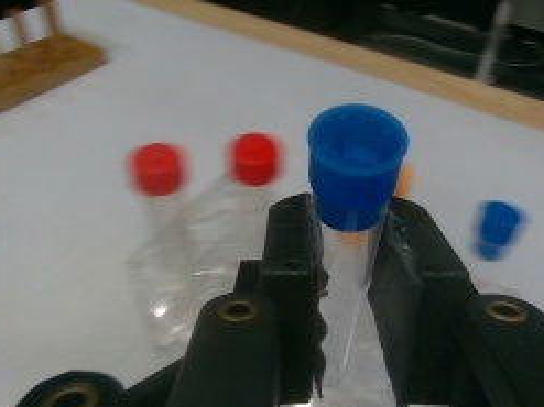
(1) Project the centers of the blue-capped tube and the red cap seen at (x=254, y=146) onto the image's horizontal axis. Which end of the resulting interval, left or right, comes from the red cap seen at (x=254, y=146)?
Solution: Left
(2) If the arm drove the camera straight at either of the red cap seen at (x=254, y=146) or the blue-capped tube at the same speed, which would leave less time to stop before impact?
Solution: The blue-capped tube
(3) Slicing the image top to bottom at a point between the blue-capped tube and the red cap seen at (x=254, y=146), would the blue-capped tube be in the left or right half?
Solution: Right
